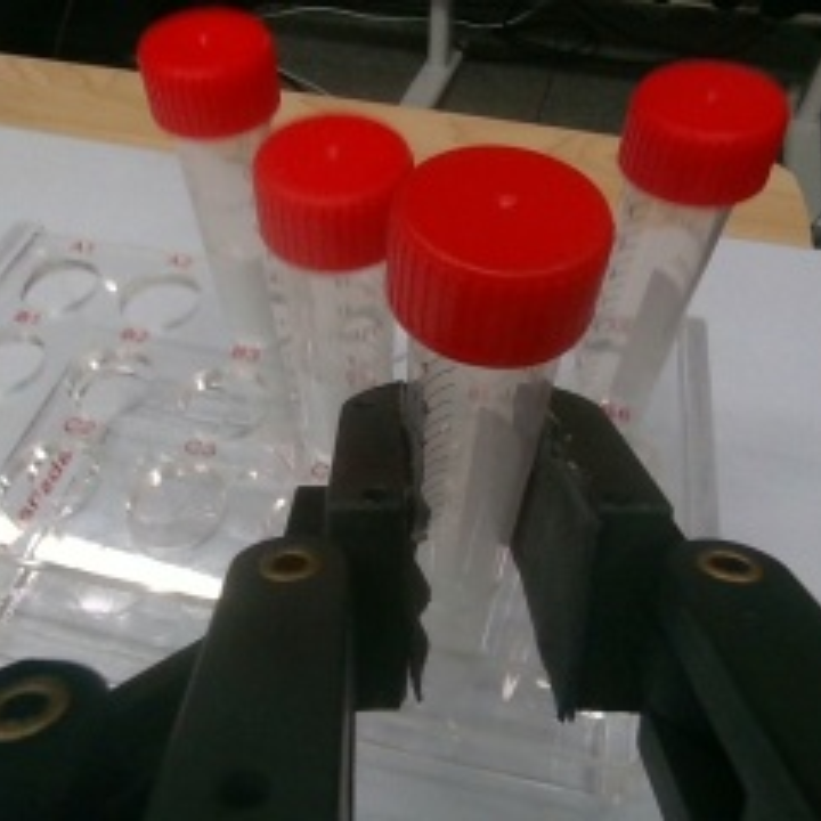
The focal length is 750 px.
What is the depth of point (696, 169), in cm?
10.0
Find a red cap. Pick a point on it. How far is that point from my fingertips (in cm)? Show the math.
Where the fingertips would meet: pixel (450, 453), depth ≈ 11.2 cm
Red cap: pixel (501, 227), depth ≈ 5.4 cm
Forward = object depth - fingertip depth = 5.4 - 11.2 = -5.8 cm
Right of the fingertips ≈ -0.1 cm
Down from the fingertips ≈ -2.0 cm
Distance = √(forward² + right² + down²) = √((-5.8)² + (-0.1)² + (-2.0)²) = 6.1 cm
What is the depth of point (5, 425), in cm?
14.0
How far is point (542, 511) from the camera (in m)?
0.082
